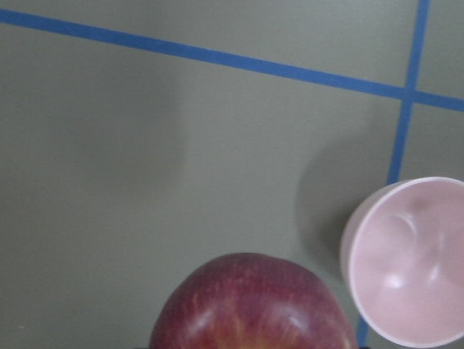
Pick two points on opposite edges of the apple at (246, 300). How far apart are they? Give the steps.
Real size: about 6.2 cm
Endpoints: (167, 300), (335, 300)
Apparent size = 335 - 167 = 168 px
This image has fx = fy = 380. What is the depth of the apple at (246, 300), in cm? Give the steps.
Depth = focal length * real size / apparent size = 380 * 6.2 / 168 = 14.0 cm
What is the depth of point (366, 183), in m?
0.319
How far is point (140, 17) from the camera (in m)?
0.295
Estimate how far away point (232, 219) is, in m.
0.308
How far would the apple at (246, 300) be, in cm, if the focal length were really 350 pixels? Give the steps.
Depth = focal length * real size / apparent size = 350 * 6.2 / 168 = 12.9 cm
